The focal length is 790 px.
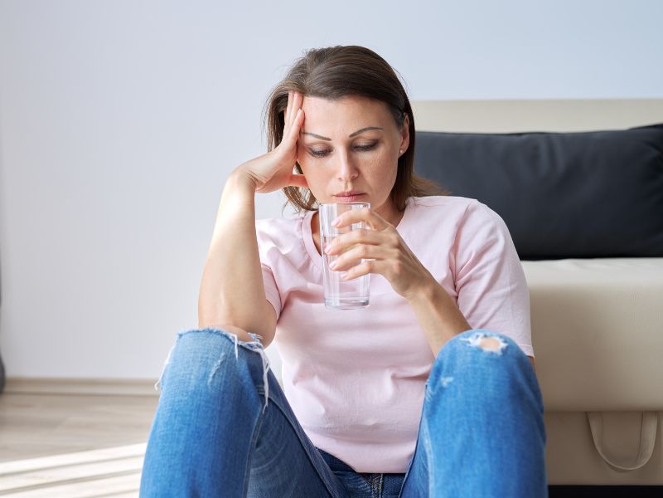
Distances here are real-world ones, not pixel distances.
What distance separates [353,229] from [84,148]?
6.61 ft

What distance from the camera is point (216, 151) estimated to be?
277cm

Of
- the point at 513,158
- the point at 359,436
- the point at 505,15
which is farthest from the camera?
the point at 505,15

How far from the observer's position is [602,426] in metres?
1.59

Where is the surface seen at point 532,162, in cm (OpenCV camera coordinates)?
(53, -23, 207)

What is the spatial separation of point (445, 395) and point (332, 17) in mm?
2016

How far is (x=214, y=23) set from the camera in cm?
274

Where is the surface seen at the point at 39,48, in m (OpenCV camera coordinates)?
(-1.04, -0.71, 2.81)

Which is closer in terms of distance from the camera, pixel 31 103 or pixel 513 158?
pixel 513 158

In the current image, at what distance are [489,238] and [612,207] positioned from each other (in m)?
0.88

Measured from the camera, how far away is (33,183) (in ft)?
9.39

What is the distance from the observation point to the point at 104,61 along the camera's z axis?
110 inches

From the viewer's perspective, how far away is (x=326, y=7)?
2680 millimetres

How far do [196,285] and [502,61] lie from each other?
1313 mm

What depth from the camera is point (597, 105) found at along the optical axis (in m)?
2.39

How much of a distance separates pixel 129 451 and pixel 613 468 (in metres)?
1.31

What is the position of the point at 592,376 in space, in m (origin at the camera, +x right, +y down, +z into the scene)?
(0.51, 0.25, 1.54)

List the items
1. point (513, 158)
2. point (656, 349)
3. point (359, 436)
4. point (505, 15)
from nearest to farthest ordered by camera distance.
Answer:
1. point (359, 436)
2. point (656, 349)
3. point (513, 158)
4. point (505, 15)

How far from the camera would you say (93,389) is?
288 cm

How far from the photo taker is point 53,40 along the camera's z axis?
9.20 ft

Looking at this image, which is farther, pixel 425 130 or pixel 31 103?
pixel 31 103

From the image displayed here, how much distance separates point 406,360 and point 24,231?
208 centimetres

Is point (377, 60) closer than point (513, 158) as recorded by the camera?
Yes
